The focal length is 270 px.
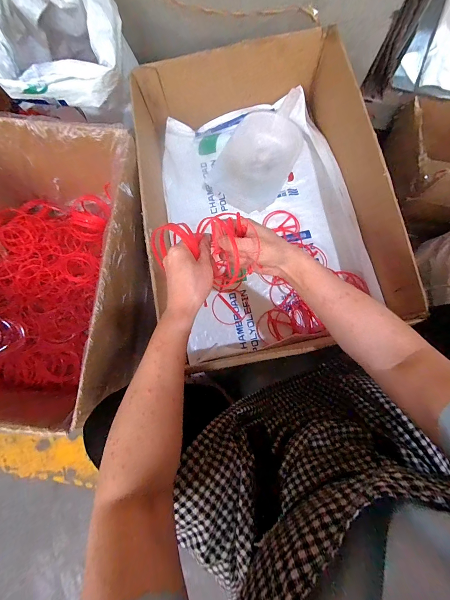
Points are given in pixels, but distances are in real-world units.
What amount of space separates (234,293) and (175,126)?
16.91 inches

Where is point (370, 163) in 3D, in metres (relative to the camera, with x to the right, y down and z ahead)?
(0.283, -0.265, 0.527)

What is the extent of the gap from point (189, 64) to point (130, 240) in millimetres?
406

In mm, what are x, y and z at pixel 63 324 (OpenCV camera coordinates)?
(-381, 58, 642)

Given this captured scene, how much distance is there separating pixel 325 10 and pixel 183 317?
720mm

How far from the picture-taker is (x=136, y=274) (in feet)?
1.76

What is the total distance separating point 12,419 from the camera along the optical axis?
0.57 m

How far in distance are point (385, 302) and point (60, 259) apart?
0.74 m

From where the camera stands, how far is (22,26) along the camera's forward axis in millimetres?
532

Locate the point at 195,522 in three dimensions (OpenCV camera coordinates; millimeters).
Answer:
(-36, 268, 327)

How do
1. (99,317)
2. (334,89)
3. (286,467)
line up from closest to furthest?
(286,467), (99,317), (334,89)

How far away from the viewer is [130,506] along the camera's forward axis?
251 millimetres

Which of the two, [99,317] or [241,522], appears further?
[99,317]

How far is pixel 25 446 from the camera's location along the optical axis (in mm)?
615

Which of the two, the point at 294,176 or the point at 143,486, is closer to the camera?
the point at 143,486

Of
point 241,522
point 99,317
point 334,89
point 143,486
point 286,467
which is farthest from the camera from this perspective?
point 334,89

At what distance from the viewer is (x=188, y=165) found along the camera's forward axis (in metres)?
0.68

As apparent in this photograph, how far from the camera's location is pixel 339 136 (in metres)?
0.59

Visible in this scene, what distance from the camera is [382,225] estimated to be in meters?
0.52

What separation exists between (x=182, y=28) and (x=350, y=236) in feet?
2.04

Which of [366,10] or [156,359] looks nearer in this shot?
[156,359]

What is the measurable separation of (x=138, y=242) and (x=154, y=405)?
0.34m

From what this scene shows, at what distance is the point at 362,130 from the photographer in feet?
1.74
